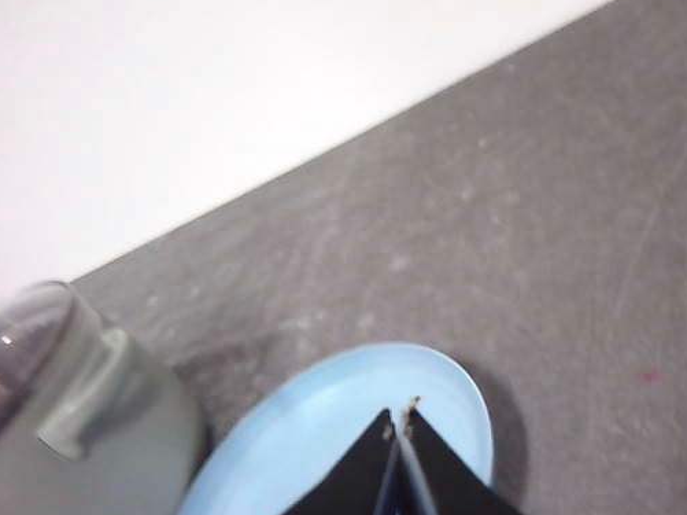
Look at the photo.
For alignment with the blue plate @ <298, 431>, how much vertical motion in the tool frame does the gripper need in mm? -> Roughly 149 millimeters down.
gap between jaw tips and the lid @ <2, 349> in mm? -> About 434 millimeters straight-line.
The blue plate @ <298, 431> is how far from the camera in mm? -> Around 401 millimeters.
